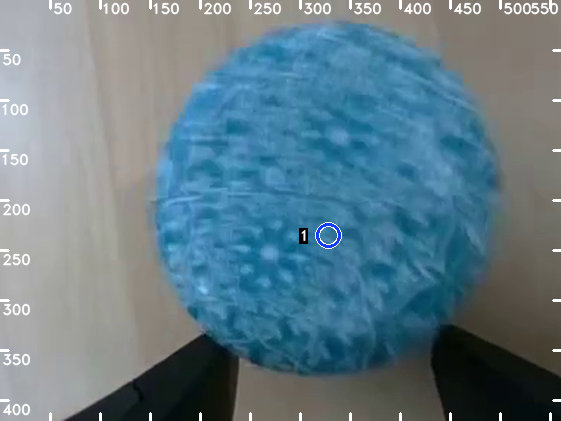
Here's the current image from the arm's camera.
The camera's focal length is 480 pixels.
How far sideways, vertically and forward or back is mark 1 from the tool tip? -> 0.6 centimeters to the left, then 3.5 centimeters up, then 2.7 centimeters back.
